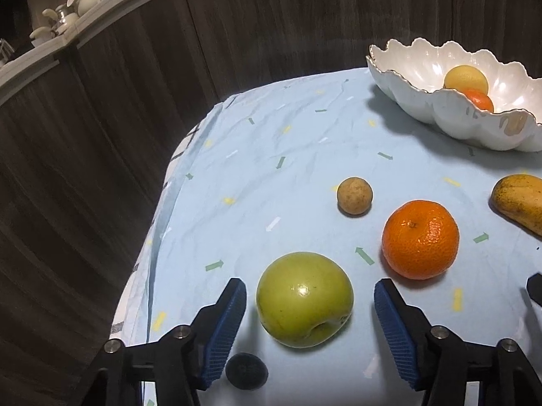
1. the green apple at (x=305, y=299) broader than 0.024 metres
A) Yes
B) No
A
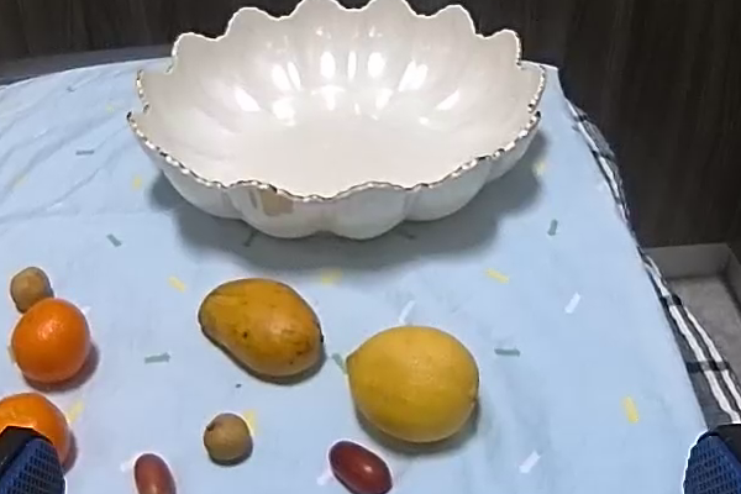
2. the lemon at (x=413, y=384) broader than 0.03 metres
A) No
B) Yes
B
